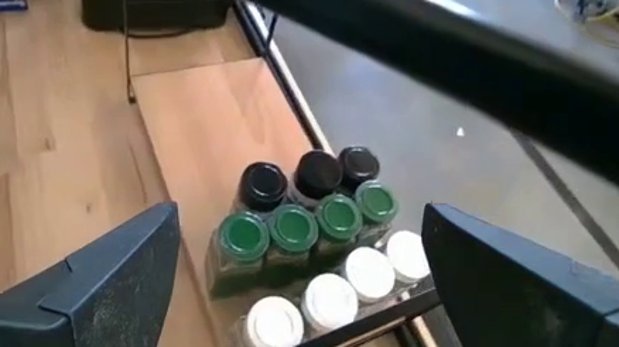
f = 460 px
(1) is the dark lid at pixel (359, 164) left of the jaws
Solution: No
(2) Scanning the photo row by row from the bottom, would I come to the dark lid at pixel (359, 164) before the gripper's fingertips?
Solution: No
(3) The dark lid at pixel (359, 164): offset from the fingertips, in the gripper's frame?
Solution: Right 8.8 cm / down 12.3 cm / forward 32.3 cm
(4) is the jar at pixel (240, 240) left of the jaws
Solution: Yes
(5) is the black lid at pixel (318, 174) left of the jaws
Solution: No
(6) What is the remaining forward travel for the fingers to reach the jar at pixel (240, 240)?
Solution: About 23.5 cm
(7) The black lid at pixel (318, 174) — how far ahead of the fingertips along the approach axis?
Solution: About 30.1 cm
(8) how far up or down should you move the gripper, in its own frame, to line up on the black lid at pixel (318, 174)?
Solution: Down 12.3 cm
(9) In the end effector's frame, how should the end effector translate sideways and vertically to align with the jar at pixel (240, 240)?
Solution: Left 2.7 cm / down 15.4 cm
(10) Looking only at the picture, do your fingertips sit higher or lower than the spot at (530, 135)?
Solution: Lower
